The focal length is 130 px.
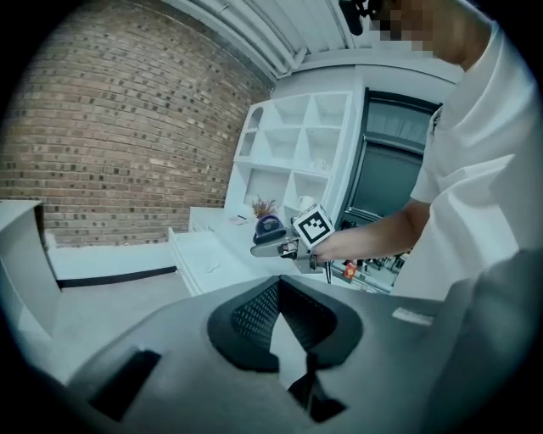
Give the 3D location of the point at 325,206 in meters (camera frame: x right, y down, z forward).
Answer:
(0.309, -0.049, 0.738)

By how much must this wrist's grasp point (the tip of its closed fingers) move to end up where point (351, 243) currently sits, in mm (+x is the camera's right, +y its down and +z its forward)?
(167, 13, 150)

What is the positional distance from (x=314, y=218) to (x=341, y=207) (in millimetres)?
1095

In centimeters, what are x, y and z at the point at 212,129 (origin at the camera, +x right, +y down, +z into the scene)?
(-60.0, -83.6, 104.8)

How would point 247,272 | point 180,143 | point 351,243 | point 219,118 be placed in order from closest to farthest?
point 351,243 < point 247,272 < point 180,143 < point 219,118

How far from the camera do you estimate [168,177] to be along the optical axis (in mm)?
911

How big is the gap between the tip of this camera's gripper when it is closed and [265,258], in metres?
0.551

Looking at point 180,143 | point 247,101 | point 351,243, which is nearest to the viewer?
point 351,243

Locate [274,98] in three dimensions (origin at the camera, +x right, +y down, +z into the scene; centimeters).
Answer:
(0.7, -154.2, 135.9)

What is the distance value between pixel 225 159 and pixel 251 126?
0.446 meters

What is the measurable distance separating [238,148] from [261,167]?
336 millimetres

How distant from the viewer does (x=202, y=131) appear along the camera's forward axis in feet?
3.238

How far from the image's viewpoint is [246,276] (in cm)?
59.9

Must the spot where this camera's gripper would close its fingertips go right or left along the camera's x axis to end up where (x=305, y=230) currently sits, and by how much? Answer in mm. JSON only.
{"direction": "right", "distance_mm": 55}

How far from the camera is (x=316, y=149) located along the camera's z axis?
977 millimetres

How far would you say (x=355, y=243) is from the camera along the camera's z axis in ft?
0.845

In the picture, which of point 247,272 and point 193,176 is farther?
point 193,176

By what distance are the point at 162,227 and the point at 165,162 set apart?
1.967 ft

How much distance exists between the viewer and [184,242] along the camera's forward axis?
2.257 feet

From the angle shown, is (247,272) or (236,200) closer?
(247,272)

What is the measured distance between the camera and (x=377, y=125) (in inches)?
42.61

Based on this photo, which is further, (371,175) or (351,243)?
(371,175)

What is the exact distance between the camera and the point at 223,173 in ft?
4.344

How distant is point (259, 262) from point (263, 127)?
3.665 ft

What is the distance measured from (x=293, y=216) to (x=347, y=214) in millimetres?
638

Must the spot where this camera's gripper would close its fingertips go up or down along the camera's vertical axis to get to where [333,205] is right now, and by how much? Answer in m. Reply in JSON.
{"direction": "up", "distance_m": 0.121}

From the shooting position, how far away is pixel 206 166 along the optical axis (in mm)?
1151
